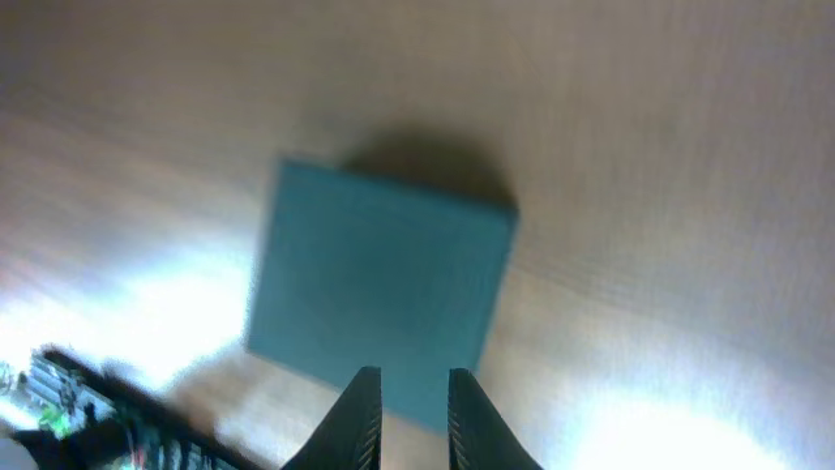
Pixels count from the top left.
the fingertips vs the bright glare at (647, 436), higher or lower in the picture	higher
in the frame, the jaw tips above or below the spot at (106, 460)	above
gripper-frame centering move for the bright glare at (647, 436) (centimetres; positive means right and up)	19.7, -23.4
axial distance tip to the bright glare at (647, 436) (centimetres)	18.2
